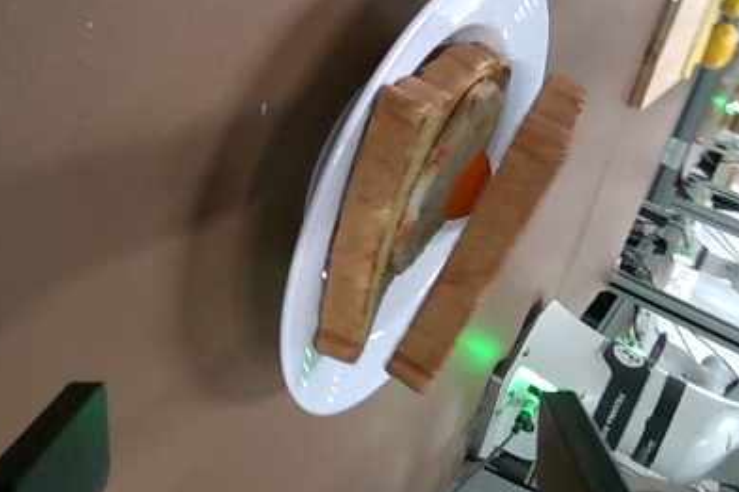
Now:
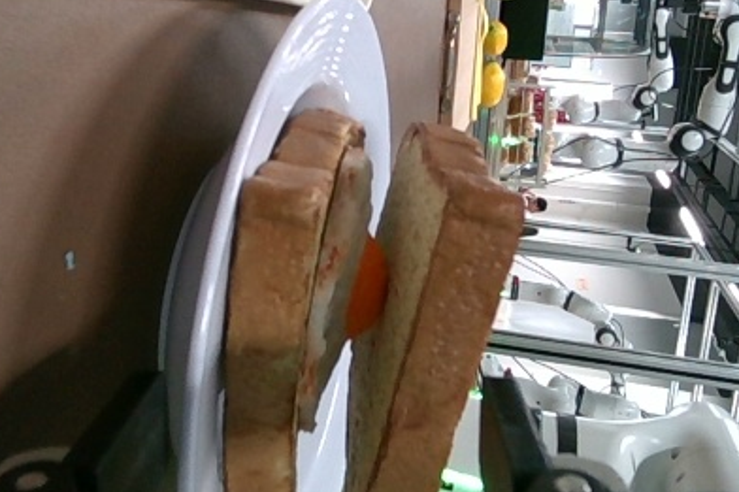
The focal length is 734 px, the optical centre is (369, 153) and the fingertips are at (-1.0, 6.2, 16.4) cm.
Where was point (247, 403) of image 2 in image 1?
[351, 232]
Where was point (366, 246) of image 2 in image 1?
[476, 156]
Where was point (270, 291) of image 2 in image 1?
[380, 163]
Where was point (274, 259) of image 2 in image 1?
[388, 143]
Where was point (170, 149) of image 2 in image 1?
[349, 49]
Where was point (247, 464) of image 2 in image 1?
[342, 272]
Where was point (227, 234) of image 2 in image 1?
[360, 118]
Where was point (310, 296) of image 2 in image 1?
[413, 177]
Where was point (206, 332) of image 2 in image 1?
[331, 176]
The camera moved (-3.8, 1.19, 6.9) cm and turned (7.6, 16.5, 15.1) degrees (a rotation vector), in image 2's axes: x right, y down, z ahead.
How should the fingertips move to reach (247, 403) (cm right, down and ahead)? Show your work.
Match in image 1: (351, 232)
Lens distortion: small
Without the rotation = (351, 232) rotated by (-7.6, -16.5, -15.1) degrees = (168, 369)
Disparity in x = 168 - 247 = -79 px
Pixels from centre = 168 - 369 = -201 px
Depth = (focal length × move right - pixels from centre × move ahead) / disparity = (734 × (-3.8) - (-201) × 6.9) / (-79) = (-2789.2 - (-1386.9)) / (-79) = -1402.3 / (-79) = 17.8 cm
Right of the camera = (x - centre x) × depth / focal length = (247 - 369) × 17.8 / 734 = -3.0 cm
Down from the camera = (y - centre y) × depth / focal length = (403 - 153) × 17.8 / 734 = 6.1 cm
Offset = (right, down, depth) - fingertips = (-3.0, 6.1, 17.8) - (-1.0, 6.2, 16.4) = (-2.0, -0.1, 1.4) cm
Is that point where the fingertips would close? maybe
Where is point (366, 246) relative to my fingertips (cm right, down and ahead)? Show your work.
Match in image 1: (476, 156)
Lens distortion: small
Without the rotation = (476, 156) rotated by (-7.6, -16.5, -15.1) degrees = (275, 253)
Disparity in x = 275 - 366 = -91 px
Pixels from centre = 275 - 369 = -94 px
Depth = (focal length × move right - pixels from centre × move ahead) / disparity = (734 × (-3.8) - (-94) × 6.9) / (-91) = (-2789.2 - (-648.6)) / (-91) = -2140.6 / (-91) = 23.5 cm
Right of the camera = (x - centre x) × depth / focal length = (366 - 369) × 23.5 / 734 = -0.1 cm
Down from the camera = (y - centre y) × depth / focal length = (246 - 153) × 23.5 / 734 = 3.0 cm
Offset = (right, down, depth) - fingertips = (-0.1, 3.0, 23.5) - (-1.0, 6.2, 16.4) = (0.9, -3.2, 7.1) cm
Is that point where the fingertips would close? no
